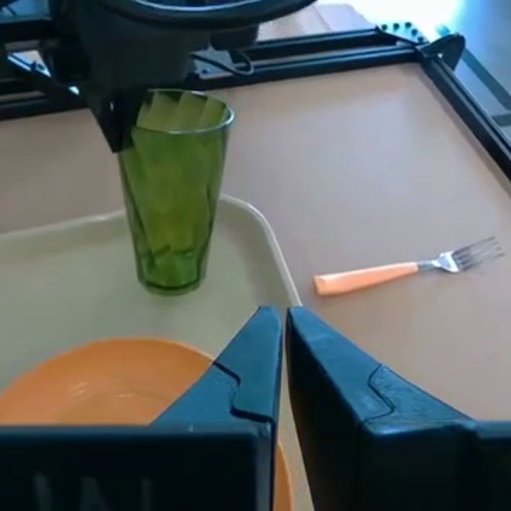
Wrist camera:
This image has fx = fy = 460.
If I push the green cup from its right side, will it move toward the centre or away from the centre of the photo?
away from the centre
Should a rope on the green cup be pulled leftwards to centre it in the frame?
no
